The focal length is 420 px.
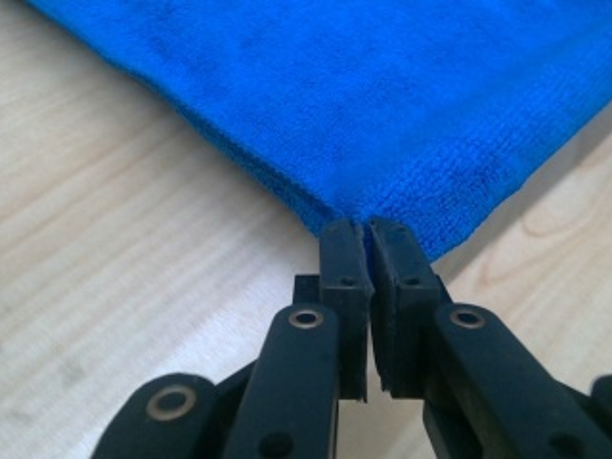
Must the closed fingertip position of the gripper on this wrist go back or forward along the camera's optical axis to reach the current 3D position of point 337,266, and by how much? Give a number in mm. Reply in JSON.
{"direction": "back", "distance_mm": 32}

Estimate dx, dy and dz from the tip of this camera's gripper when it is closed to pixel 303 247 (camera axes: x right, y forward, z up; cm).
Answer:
(-1.4, 3.3, 0.1)

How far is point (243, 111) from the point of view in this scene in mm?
158

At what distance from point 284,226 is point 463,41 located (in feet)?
0.388

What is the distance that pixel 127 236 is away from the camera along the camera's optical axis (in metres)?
0.145

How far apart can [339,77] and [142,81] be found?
0.254ft

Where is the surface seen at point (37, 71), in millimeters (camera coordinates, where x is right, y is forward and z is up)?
(-110, 173, 65)

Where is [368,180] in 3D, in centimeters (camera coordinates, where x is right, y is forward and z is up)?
(1.9, 12.6, 1.5)

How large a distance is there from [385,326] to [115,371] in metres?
0.090

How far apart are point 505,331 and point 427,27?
16.2 cm

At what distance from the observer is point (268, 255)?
0.475 ft

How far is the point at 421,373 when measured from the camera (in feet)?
0.251

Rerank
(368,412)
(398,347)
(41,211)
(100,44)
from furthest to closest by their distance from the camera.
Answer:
(100,44) → (41,211) → (368,412) → (398,347)

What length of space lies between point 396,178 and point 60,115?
5.26 inches

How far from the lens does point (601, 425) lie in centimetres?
5.5

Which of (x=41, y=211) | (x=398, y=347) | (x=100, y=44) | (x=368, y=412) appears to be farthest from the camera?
(x=100, y=44)

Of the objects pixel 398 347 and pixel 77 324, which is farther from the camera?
pixel 77 324

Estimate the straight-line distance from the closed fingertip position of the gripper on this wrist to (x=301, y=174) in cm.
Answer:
3.9

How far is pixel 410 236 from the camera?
9.2cm

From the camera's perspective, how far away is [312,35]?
17.8cm

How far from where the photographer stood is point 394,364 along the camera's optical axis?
0.252 feet

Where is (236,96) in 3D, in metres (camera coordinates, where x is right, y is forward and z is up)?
(-0.027, 0.162, 0.052)

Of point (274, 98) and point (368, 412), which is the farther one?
point (274, 98)

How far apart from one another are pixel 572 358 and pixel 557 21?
0.512 ft

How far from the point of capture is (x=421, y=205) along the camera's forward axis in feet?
0.396

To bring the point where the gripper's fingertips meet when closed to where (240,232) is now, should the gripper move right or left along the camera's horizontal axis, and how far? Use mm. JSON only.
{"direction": "left", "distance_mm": 37}
